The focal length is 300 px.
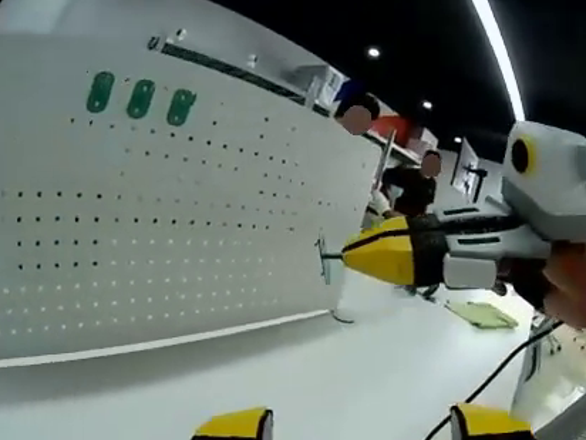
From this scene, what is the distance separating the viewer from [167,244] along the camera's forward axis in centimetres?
36.4

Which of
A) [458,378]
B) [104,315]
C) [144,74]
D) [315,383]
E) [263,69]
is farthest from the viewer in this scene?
[263,69]

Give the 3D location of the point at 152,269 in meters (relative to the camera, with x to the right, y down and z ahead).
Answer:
(-0.184, 0.056, 0.357)

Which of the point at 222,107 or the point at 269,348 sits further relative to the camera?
the point at 269,348

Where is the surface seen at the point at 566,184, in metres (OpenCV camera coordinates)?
(0.144, -0.027, 0.113)

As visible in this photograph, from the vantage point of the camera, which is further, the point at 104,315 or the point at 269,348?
the point at 269,348

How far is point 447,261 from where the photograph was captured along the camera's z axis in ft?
0.50

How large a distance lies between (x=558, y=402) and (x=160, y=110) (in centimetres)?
281.3

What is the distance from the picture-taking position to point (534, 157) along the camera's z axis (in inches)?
5.03

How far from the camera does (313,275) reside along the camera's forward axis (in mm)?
567

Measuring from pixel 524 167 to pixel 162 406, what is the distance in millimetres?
396

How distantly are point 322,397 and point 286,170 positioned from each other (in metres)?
0.33

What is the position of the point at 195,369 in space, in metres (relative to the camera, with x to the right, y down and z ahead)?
(-0.139, 0.189, 0.352)

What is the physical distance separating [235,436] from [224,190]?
0.35 m

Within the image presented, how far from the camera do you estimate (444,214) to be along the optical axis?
199 millimetres

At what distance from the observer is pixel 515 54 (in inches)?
84.45

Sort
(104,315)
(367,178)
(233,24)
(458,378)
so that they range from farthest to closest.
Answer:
(233,24)
(367,178)
(458,378)
(104,315)

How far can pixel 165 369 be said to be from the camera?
33.5 centimetres

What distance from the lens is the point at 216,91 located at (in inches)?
13.81

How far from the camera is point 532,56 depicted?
200.1 centimetres

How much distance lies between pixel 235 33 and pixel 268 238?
2929mm

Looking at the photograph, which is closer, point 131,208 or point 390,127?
point 131,208

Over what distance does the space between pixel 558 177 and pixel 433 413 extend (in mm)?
371
